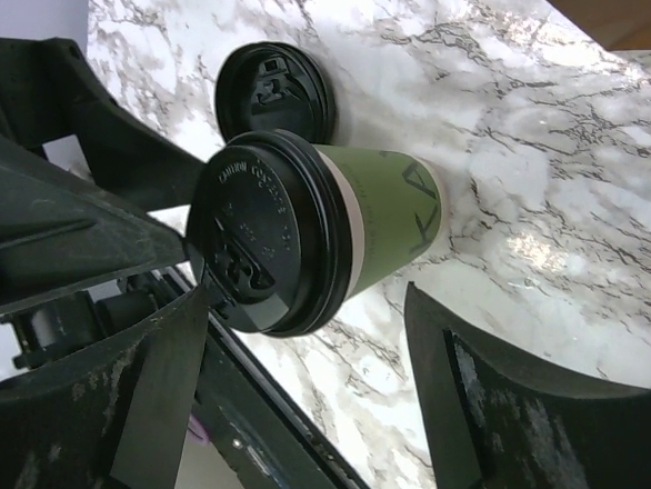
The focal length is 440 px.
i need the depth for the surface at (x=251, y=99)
31.3cm
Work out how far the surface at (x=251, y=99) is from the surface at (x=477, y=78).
15.9cm
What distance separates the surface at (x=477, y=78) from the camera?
22.7cm
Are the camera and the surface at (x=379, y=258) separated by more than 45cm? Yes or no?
no
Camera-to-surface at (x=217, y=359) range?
46.3cm
